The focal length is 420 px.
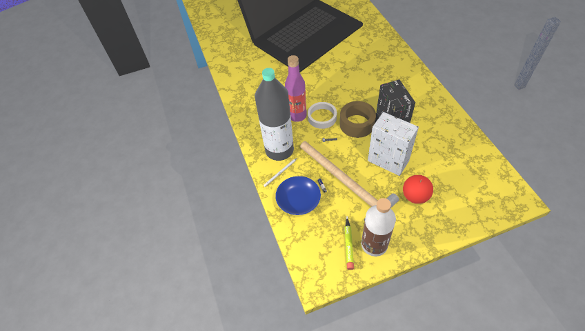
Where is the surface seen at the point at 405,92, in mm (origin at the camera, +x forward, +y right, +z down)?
(1146, 313, -200)

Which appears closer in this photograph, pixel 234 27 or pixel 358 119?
pixel 358 119

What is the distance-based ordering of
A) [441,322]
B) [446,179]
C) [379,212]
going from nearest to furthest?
[379,212]
[446,179]
[441,322]

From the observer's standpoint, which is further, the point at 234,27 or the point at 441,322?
the point at 441,322

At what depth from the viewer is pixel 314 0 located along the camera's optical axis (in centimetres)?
166.3

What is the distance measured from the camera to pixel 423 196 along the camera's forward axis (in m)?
1.083

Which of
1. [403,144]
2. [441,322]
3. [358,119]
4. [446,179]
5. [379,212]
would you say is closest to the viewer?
[379,212]

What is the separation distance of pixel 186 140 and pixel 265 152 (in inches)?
49.05

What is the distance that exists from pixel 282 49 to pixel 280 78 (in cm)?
13.5

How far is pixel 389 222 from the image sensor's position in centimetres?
92.9

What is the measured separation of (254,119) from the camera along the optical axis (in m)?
1.345

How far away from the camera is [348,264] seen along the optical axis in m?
1.030

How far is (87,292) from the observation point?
1.899 metres

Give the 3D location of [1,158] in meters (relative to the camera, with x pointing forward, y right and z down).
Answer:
(2.391, -1.675, -0.042)

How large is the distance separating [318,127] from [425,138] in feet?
1.069

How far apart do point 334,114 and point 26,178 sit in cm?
189.4

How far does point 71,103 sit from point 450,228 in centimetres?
242.8

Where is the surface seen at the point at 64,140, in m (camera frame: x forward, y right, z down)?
(2.439, -1.336, -0.148)

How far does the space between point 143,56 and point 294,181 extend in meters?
1.929

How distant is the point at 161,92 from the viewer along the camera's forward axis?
2.616 m

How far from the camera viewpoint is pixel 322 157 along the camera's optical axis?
1.210 metres

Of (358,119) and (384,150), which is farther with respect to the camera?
(358,119)

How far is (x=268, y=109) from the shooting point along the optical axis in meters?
1.061
